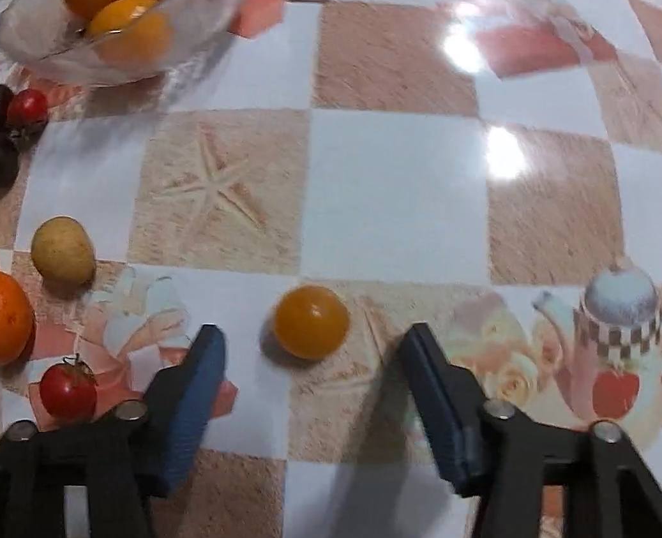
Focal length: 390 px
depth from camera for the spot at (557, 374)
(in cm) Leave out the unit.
12.5

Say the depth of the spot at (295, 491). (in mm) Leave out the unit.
121

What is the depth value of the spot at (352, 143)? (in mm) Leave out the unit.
139

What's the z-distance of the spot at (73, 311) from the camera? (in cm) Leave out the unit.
13.1

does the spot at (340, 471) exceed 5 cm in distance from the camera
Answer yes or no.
yes

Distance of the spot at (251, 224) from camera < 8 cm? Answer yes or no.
no

